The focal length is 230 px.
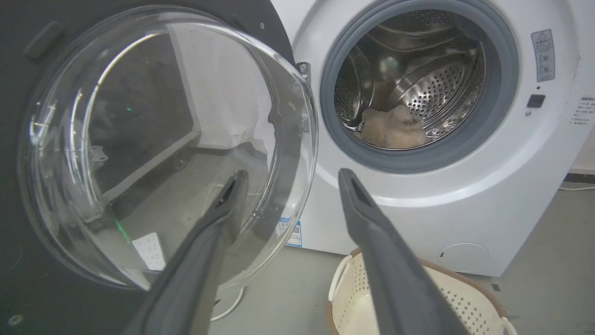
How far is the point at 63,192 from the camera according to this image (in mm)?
151

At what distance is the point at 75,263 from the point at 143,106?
5.26 inches

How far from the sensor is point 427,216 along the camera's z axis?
519 mm

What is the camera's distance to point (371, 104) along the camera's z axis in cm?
81.1

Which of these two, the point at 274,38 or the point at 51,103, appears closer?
the point at 51,103

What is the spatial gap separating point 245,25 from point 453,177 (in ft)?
1.60

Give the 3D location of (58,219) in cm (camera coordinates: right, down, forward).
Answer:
(-16.9, 4.1, 15.2)

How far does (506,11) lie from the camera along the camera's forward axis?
0.32 m

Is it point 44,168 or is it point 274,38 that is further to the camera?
point 274,38

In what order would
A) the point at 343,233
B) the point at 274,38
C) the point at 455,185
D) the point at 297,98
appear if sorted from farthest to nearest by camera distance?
the point at 343,233 > the point at 455,185 > the point at 274,38 > the point at 297,98

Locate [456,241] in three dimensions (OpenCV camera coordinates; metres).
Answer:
(0.387, 0.190, 0.536)

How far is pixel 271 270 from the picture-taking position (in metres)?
0.66

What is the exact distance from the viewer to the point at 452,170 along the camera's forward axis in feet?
1.54

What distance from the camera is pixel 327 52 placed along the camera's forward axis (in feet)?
1.38

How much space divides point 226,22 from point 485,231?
25.58 inches

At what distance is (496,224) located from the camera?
48.6 centimetres

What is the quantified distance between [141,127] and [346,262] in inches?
17.83

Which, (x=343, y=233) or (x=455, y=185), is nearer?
(x=455, y=185)

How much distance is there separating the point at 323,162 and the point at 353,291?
334 millimetres

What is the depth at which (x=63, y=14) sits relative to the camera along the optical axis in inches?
5.59

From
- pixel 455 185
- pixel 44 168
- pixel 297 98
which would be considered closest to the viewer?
pixel 44 168

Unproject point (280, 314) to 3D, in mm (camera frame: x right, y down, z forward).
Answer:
(-41, 379, 559)
